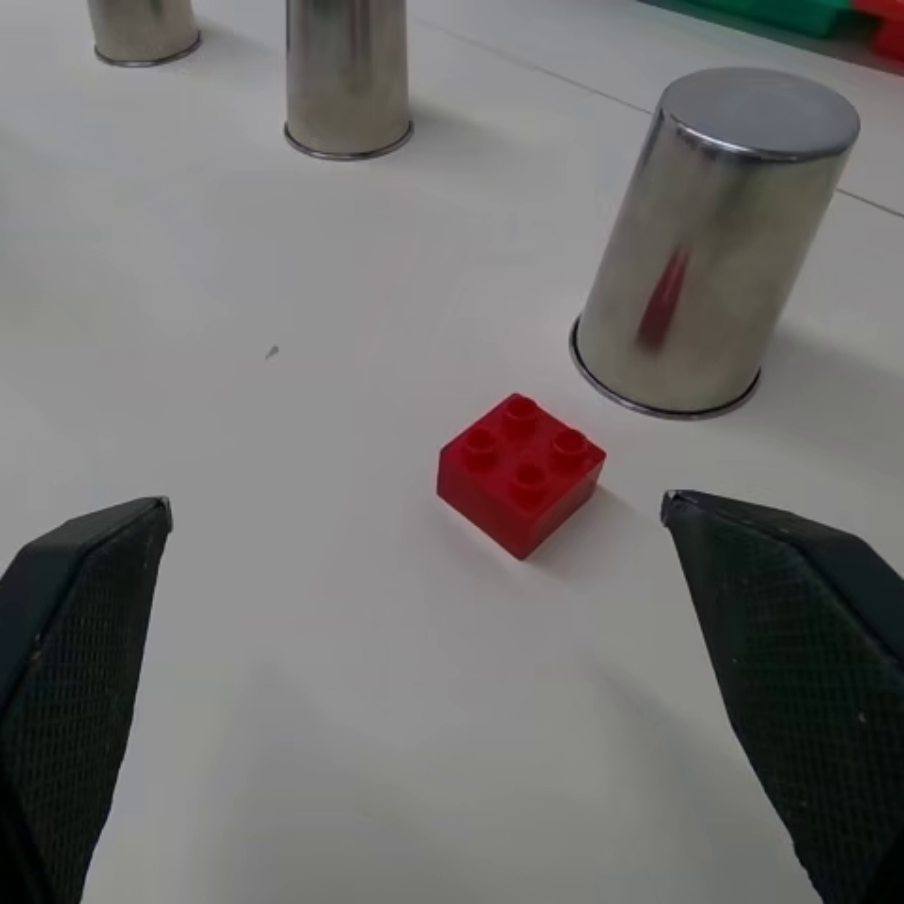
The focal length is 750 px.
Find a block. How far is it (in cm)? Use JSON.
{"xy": [522, 473], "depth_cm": 19.0}
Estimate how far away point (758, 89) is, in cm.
19.0
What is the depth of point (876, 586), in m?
0.069
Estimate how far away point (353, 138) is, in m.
0.324
